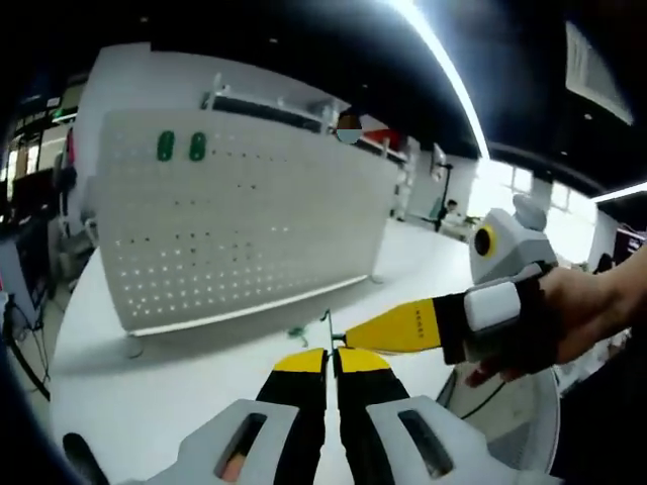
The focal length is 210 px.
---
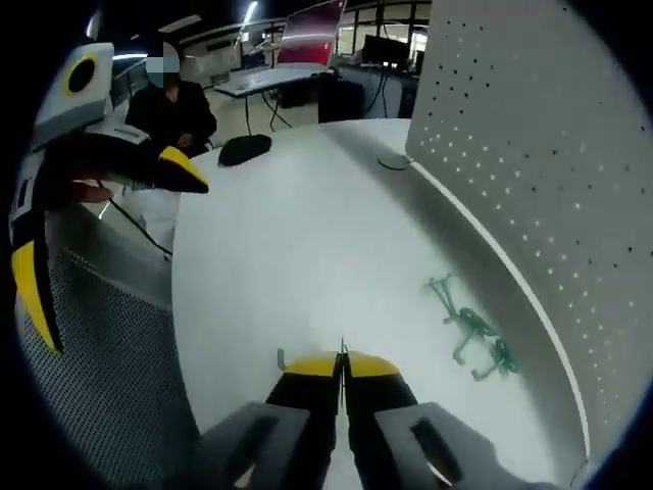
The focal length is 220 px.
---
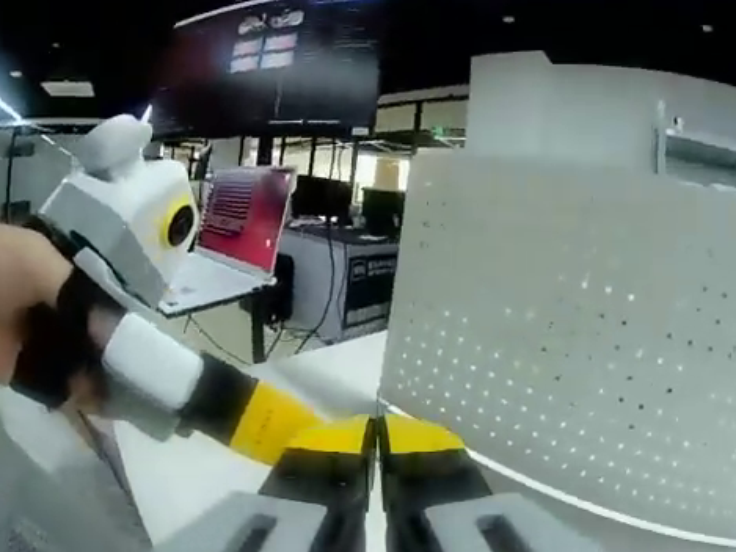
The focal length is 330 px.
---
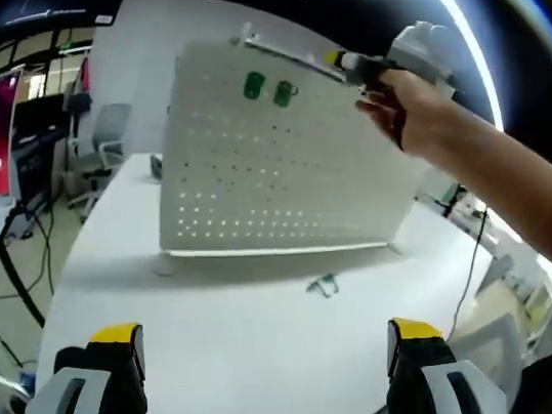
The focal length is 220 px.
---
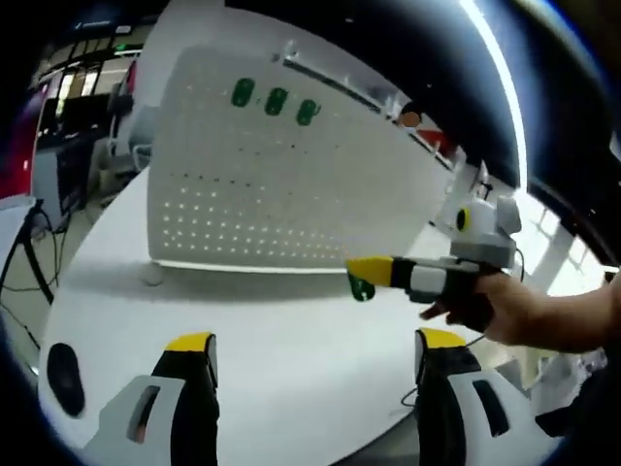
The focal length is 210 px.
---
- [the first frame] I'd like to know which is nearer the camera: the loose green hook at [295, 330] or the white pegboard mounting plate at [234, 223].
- That would be the white pegboard mounting plate.
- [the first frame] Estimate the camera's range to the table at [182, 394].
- 19.7 cm, roughly.
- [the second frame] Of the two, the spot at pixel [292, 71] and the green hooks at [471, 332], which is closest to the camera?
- The green hooks at [471, 332] is closer.
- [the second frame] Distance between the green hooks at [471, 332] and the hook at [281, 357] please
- Roughly 17.6 cm.
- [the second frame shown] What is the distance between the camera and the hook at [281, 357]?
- About 15.4 cm from the camera.
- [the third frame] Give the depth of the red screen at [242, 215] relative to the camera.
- Somewhere near 73.3 cm.
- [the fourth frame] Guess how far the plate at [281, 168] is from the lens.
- Somewhere near 38.2 cm.
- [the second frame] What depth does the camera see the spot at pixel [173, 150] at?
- I'd estimate 11.1 cm.
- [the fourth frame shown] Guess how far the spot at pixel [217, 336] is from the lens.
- The depth is 25.3 cm.
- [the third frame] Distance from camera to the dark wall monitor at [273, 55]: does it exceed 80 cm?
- no
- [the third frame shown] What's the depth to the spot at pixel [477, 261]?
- Somewhere near 36.3 cm.
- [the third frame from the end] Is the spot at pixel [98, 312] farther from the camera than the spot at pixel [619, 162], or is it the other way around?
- The spot at pixel [619, 162] is more distant.
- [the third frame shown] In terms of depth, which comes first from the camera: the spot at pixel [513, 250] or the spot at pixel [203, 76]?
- It's the spot at pixel [513, 250].
